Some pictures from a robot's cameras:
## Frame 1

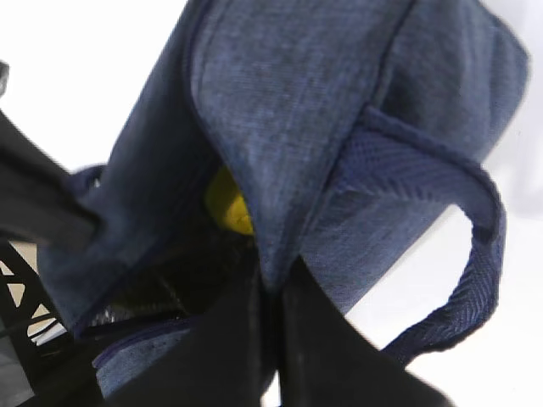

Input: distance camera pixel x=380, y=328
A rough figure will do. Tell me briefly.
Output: Looks like 12in.
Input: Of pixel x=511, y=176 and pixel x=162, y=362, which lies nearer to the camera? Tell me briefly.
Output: The closer one is pixel x=162, y=362.
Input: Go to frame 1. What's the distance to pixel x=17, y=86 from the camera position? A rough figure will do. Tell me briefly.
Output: The depth is 18in.
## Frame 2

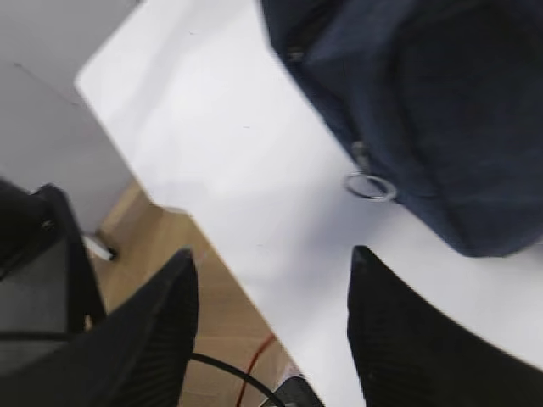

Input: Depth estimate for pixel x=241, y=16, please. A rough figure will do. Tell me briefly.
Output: Roughly 23in.
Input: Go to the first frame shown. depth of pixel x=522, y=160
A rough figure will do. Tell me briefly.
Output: Estimated at 11in.
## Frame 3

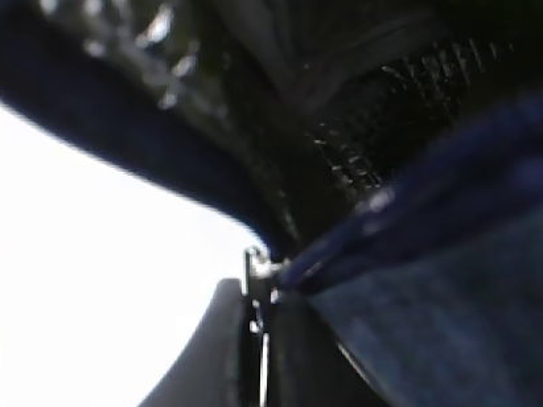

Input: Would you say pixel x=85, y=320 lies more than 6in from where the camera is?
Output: Yep
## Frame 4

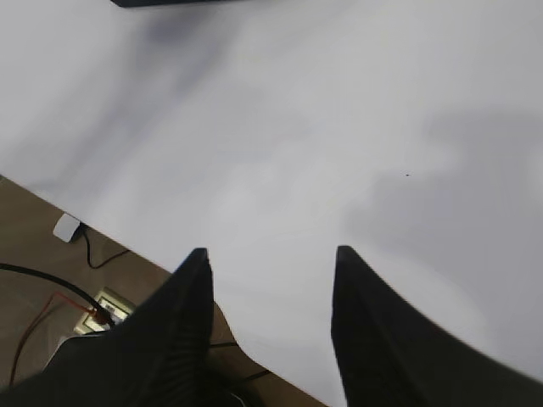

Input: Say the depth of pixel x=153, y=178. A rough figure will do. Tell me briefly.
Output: The camera is 16in from pixel x=153, y=178.
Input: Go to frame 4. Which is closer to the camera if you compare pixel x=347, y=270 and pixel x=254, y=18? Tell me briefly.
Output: It looks like pixel x=347, y=270 is nearer.
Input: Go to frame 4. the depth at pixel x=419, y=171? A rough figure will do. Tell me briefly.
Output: About 15in.
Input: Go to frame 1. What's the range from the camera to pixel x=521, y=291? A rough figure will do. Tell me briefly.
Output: The depth is 11in.
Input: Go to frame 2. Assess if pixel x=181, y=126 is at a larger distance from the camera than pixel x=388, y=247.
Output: Yep
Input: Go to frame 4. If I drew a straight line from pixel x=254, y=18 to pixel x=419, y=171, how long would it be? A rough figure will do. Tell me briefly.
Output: approx 10in
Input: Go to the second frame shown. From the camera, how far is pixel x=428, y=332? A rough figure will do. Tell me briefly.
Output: About 3in.
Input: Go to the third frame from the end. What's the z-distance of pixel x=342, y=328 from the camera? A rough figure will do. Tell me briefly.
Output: The camera is 11in from pixel x=342, y=328.
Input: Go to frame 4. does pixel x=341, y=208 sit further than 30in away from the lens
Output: Nope
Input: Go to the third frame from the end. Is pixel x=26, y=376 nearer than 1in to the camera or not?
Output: Nope
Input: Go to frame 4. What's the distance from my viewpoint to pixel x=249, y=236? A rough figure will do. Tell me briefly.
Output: The camera is 14in from pixel x=249, y=236.
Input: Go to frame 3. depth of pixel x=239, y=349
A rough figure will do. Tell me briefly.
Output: Looks like 4in.
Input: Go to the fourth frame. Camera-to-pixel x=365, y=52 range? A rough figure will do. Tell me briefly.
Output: Depth: 17in.
